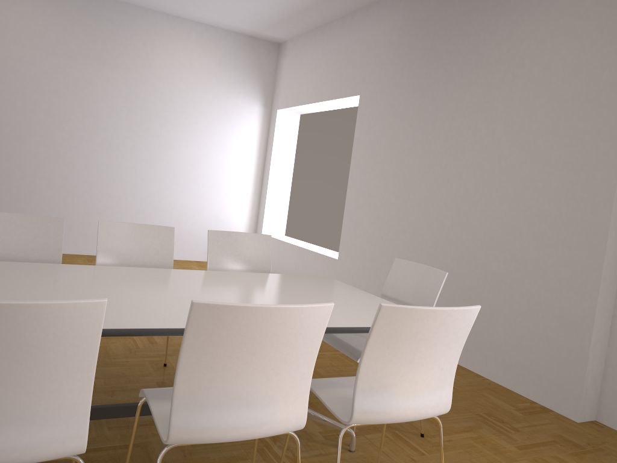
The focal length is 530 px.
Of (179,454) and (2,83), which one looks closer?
(179,454)

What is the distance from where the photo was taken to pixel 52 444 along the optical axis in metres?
1.44

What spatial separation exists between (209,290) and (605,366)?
2.70 meters

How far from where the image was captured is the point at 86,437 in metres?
1.50

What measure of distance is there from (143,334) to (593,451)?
2695mm

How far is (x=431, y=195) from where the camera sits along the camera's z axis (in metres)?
4.95

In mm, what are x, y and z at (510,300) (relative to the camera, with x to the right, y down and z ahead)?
(1539, 610, 4067)

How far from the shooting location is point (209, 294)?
257cm

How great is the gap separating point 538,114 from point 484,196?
0.76 metres

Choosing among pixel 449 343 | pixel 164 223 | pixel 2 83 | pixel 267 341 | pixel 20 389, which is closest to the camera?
pixel 20 389

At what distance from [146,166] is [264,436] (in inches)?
255

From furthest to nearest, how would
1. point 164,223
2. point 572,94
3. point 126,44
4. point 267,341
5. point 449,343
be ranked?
1. point 164,223
2. point 126,44
3. point 572,94
4. point 449,343
5. point 267,341

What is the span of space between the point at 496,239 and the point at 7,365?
3670 mm

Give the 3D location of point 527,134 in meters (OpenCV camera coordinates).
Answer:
(1.67, -0.66, 4.06)

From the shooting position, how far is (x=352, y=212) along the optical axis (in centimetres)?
612

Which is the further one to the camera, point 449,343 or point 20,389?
point 449,343

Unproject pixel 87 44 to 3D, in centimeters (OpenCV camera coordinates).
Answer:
(-295, -235, 713)

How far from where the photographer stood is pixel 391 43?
574 cm

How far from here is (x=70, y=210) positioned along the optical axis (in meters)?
7.25

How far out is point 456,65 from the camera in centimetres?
482

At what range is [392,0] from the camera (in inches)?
228

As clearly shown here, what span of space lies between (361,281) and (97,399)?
11.1 ft

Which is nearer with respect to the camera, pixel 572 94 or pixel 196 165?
pixel 572 94
